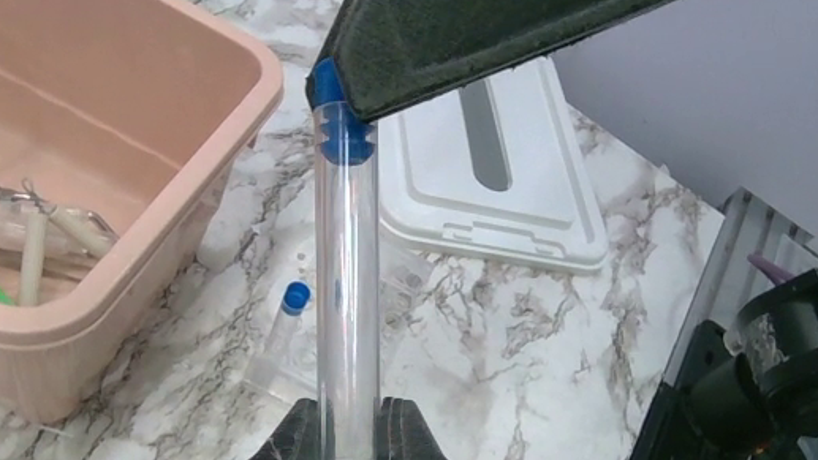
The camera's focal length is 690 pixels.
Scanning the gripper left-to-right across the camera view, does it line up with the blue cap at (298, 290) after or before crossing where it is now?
before
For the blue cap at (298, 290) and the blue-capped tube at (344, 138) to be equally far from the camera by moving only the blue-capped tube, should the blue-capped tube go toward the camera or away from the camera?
away from the camera
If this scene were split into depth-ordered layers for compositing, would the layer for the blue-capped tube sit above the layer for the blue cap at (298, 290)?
yes
